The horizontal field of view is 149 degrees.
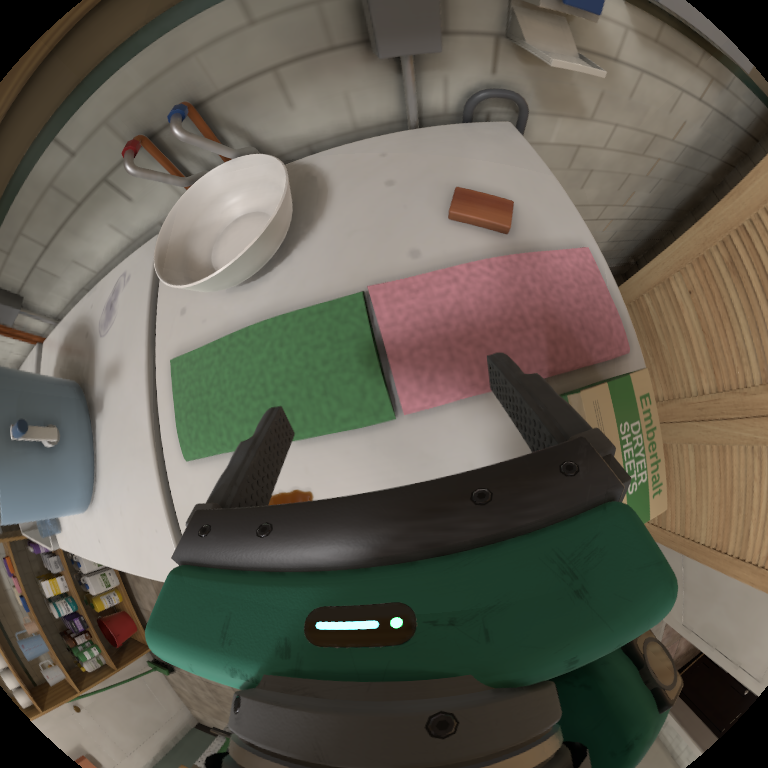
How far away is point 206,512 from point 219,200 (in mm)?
410

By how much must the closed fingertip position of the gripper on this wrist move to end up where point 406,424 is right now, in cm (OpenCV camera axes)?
(2.0, 3.0, 11.4)

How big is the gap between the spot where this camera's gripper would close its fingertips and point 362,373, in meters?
0.116

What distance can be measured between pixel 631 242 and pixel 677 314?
48.5 centimetres

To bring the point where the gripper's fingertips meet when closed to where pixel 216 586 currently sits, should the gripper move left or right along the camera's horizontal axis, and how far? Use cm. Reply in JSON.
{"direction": "left", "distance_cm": 3.7}

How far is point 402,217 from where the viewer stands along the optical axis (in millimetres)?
297

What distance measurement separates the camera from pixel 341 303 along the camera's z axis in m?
0.279

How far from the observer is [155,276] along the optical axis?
1.169 ft

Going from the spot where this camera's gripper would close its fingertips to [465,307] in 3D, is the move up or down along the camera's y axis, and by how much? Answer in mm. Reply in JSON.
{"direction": "up", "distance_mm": 79}

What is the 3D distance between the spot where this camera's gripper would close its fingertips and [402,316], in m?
0.137

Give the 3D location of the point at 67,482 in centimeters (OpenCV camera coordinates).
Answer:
(-51.1, 15.9, 25.5)

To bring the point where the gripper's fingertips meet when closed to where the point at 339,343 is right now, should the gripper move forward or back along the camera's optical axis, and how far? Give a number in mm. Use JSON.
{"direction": "forward", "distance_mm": 121}

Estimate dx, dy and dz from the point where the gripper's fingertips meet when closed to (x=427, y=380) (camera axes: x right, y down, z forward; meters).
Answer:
(0.038, -0.010, 0.106)

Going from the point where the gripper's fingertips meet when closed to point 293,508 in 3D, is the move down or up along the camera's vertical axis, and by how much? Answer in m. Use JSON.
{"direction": "down", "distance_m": 0.024}

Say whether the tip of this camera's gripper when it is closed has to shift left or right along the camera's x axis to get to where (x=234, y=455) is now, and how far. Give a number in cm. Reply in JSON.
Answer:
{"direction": "left", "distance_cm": 6.8}

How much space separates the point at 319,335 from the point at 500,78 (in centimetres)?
47.2

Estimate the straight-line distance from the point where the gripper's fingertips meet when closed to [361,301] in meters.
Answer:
0.153

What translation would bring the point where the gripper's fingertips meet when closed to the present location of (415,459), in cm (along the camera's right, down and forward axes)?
(2.8, 6.2, 10.9)

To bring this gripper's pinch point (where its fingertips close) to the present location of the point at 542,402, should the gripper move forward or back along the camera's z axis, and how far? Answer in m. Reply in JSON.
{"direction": "back", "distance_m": 0.057}

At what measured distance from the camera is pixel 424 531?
5.2 centimetres
